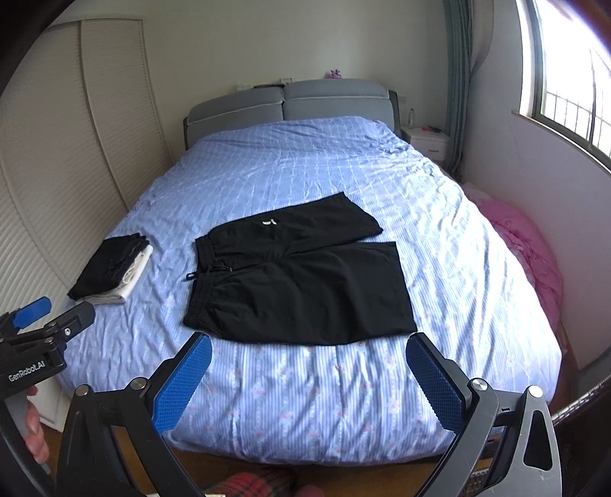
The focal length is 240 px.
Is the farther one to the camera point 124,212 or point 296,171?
point 124,212

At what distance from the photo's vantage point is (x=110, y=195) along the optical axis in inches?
53.01

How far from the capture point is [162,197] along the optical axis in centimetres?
102.0

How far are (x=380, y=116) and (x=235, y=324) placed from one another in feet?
6.122

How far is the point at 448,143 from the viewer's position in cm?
170.3

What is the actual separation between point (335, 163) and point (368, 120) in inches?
32.43

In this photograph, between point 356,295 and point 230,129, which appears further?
point 230,129

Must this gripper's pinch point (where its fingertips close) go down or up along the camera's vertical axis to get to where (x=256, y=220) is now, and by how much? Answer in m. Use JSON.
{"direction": "up", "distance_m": 0.172}

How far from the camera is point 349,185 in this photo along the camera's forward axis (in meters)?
0.857

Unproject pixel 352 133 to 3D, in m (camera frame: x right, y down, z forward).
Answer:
(0.284, -0.828, 1.339)

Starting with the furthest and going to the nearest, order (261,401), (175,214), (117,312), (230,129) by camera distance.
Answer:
(230,129) → (175,214) → (117,312) → (261,401)

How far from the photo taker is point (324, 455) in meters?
0.330

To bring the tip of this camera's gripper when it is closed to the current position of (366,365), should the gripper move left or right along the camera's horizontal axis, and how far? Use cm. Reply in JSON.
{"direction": "right", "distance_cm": 10.9}

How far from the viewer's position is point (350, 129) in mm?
1375

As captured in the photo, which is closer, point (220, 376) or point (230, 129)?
point (220, 376)

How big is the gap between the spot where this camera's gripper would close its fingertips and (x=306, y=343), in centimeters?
34.4

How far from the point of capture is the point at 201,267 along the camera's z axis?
23.60 inches

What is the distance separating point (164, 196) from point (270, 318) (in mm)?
976

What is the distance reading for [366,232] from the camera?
24.97 inches

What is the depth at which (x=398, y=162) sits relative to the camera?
3.345ft

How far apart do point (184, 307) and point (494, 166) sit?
2092 mm

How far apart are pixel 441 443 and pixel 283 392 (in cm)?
32.8

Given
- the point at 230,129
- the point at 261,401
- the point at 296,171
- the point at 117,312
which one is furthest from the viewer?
the point at 230,129

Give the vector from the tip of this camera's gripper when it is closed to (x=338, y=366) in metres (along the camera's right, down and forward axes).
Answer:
(0.055, 0.160, 0.288)

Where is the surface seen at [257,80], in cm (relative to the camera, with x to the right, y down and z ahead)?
(-47.0, -166.4, 164.9)

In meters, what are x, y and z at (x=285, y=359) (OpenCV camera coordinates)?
(-0.046, 0.191, 0.435)

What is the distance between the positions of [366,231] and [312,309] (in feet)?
0.906
